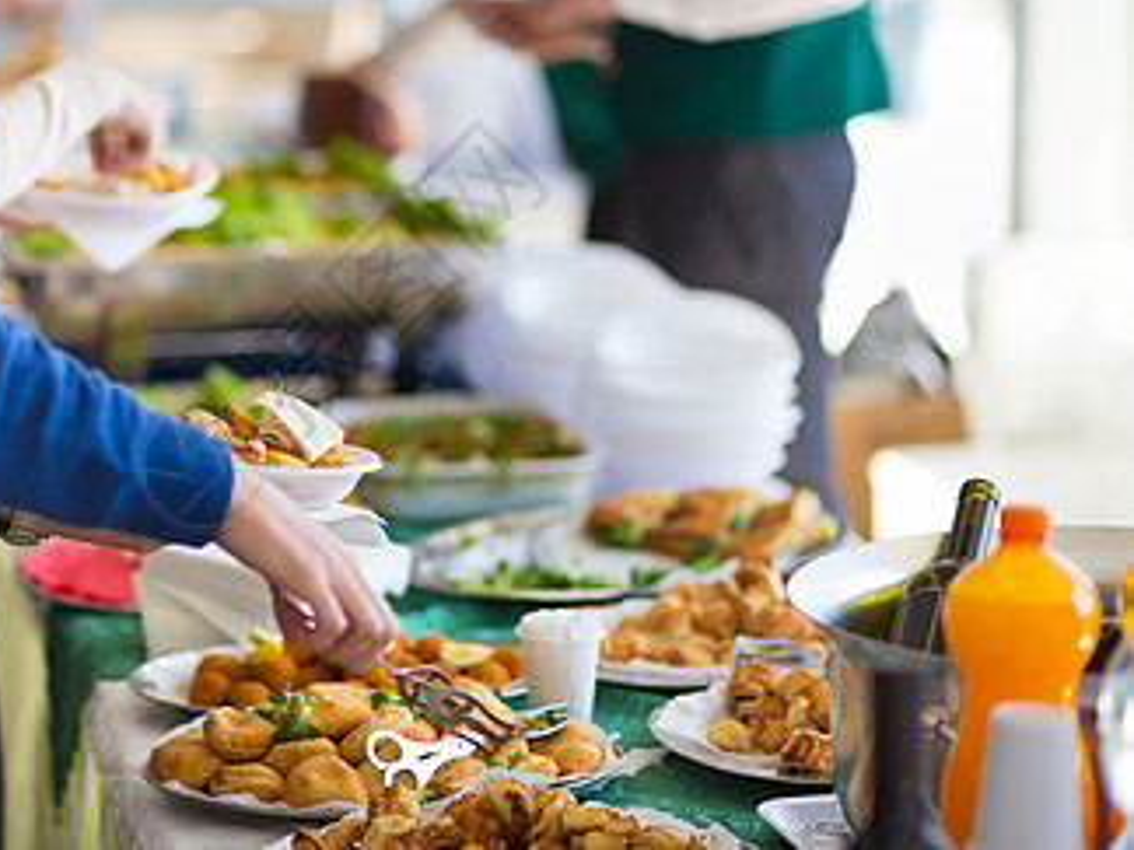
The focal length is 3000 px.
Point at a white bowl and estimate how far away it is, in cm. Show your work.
Position in the image: (698, 341)
Edge pixels: (600, 337), (799, 348)
Size in pixels = sqrt((799 - 600)^2 + (348 - 337)^2) = 199 px
Real size: about 24.1 cm
Distance = focal length * real size / size in pixels = 3000 * 24.1 / 199 = 363.3 cm
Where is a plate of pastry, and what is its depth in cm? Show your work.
Position in the image: (337, 760)
Edge pixels: (145, 764), (617, 746)
Size in pixels = sqrt((617 - 145)^2 + (764 - 746)^2) = 472 px
Real size: about 37.0 cm
Distance = focal length * real size / size in pixels = 3000 * 37.0 / 472 = 235.2 cm
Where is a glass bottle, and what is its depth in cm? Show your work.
Position in the image: (946, 568)
Edge pixels: (908, 645), (988, 480)
Size in pixels = sqrt((988 - 908)^2 + (645 - 480)^2) = 183 px
Real size: about 13.4 cm
Distance = focal length * real size / size in pixels = 3000 * 13.4 / 183 = 219.7 cm
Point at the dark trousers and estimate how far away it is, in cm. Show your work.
Position in the image: (747, 246)
Edge pixels: (694, 145), (841, 515)
Size in pixels = sqrt((841 - 694)^2 + (515 - 145)^2) = 398 px
Real size: about 55.6 cm
Distance = focal length * real size / size in pixels = 3000 * 55.6 / 398 = 419.1 cm
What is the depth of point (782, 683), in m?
2.477
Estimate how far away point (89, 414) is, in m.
2.016
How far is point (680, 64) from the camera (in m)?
4.170
